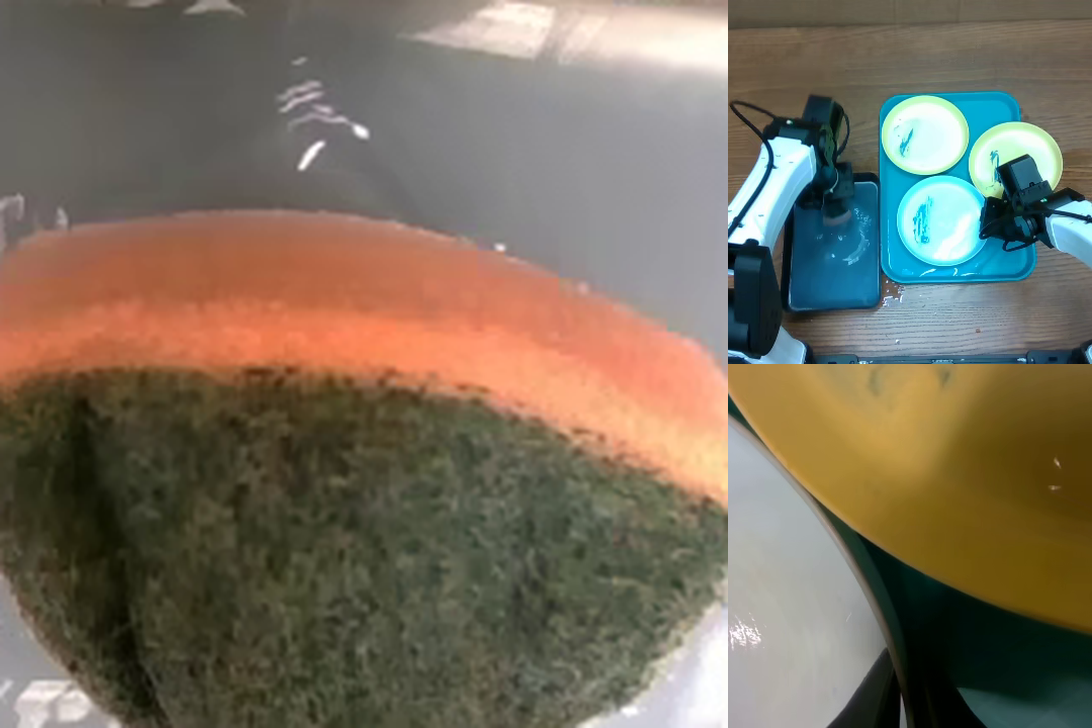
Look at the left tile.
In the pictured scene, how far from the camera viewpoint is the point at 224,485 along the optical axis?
7.2 cm

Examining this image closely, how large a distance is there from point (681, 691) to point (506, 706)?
101mm

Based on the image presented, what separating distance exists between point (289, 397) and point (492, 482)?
1.5cm

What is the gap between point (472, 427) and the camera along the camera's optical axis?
0.073 meters

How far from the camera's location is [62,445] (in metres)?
0.075

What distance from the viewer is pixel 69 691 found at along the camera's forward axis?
0.536ft

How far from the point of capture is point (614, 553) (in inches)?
3.05

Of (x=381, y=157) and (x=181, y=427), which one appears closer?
(x=181, y=427)

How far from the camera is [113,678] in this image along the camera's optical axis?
7.8 centimetres

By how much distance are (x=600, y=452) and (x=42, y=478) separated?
0.039 meters

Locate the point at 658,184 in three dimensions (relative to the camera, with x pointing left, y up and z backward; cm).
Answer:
(-3.6, 2.2, -13.8)

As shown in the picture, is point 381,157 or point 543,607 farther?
point 381,157

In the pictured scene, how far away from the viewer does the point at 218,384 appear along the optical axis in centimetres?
7.1

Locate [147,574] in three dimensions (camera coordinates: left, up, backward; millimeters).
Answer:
(15, -14, -74)

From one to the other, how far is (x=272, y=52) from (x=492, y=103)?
0.027m

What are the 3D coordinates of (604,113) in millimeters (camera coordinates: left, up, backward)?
(-29, 30, -136)

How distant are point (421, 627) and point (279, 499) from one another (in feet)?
0.044

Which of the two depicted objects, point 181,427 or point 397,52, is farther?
point 397,52

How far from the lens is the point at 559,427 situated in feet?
0.247

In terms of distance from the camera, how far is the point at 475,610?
0.247ft

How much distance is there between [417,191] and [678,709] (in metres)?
0.090
